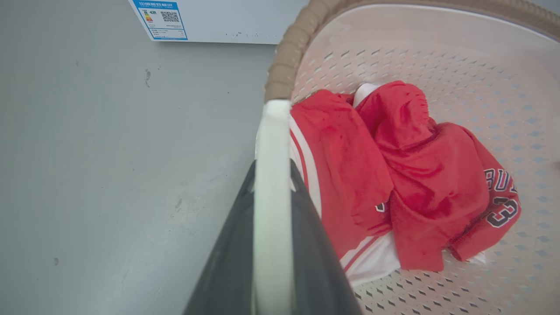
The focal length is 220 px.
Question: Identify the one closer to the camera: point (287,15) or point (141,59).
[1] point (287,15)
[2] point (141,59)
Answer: [1] point (287,15)

